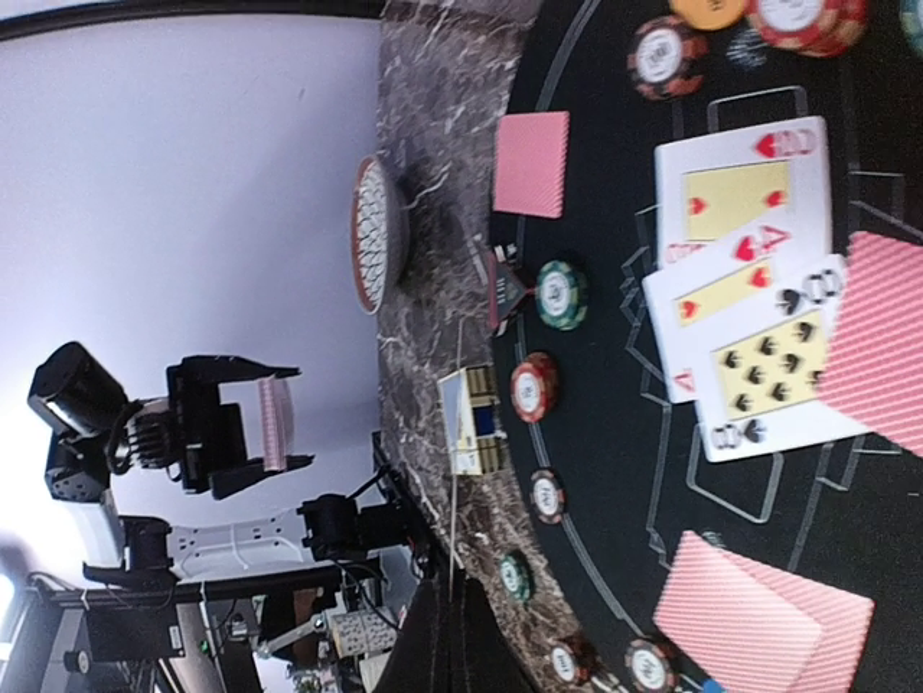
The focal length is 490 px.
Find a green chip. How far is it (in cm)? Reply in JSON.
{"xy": [563, 285], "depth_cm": 28.2}
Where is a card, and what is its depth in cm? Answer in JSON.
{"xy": [723, 179], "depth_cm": 17.8}
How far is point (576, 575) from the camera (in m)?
0.30
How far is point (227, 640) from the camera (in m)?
0.94
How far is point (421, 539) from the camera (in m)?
0.61
